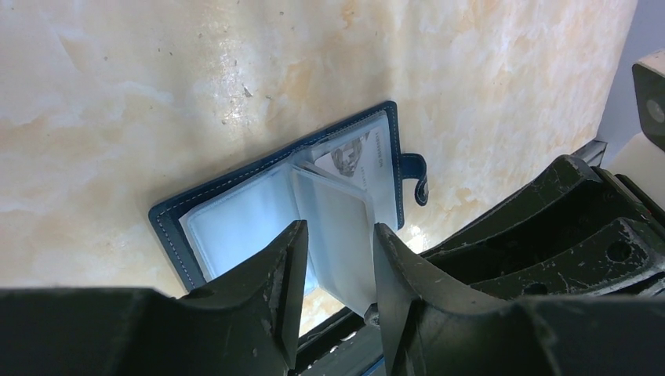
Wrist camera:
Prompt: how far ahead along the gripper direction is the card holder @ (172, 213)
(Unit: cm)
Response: 0.8 centimetres.

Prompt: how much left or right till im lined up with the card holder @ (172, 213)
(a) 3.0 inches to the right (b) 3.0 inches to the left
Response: b

